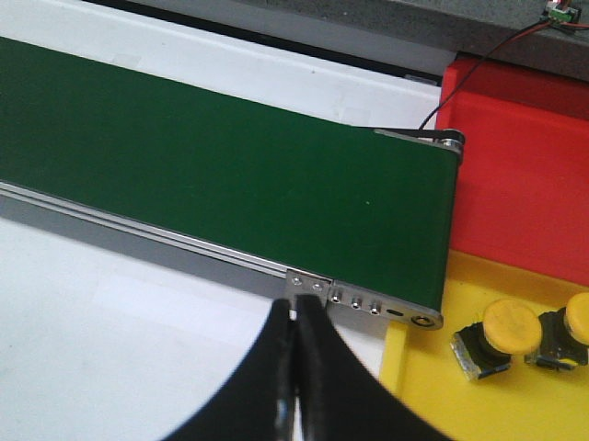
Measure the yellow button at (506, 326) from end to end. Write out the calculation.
True size ≈ 3.7 cm
Endpoints: (483, 326), (540, 326)
Size in pixels = 540 - 483 = 57 px
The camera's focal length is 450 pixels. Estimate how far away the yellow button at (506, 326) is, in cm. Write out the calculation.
Distance from the camera = focal length × true size / size in pixels = 450 × 3.7 / 57 = 29.2 cm
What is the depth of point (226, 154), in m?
0.38
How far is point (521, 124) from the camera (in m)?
0.51
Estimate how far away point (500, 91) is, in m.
0.52
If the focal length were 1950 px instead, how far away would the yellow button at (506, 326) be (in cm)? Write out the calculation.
Distance from the camera = focal length × true size / size in pixels = 1950 × 3.7 / 57 = 126.6 cm
